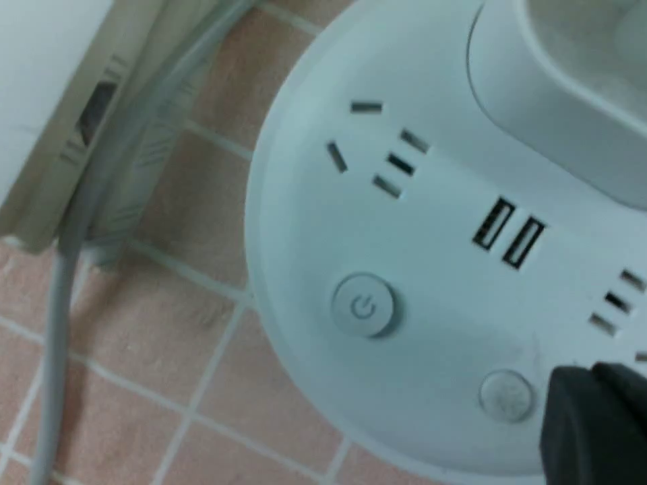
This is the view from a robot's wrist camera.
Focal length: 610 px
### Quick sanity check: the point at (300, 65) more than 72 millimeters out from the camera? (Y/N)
Y

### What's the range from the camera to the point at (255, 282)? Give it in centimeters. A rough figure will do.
It's about 16 centimeters away.

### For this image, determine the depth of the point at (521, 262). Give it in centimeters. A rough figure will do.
The camera is 15 centimeters from the point at (521, 262).

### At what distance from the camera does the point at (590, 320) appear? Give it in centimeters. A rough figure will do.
15 centimeters.

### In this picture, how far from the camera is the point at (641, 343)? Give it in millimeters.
Approximately 147 millimeters.

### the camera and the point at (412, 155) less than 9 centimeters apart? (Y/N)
N

